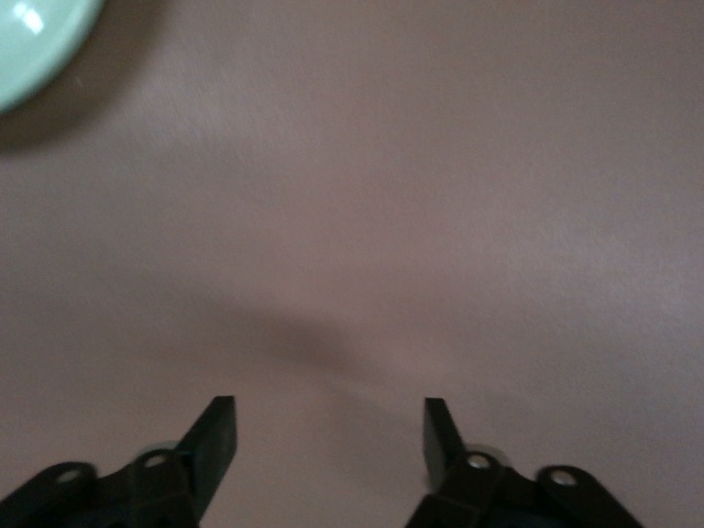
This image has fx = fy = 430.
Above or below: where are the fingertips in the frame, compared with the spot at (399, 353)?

below

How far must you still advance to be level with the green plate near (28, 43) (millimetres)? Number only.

28

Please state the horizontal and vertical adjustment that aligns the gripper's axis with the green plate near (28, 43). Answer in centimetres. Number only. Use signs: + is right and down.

-12.8, -15.5

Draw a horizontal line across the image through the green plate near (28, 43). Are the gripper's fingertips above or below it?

below

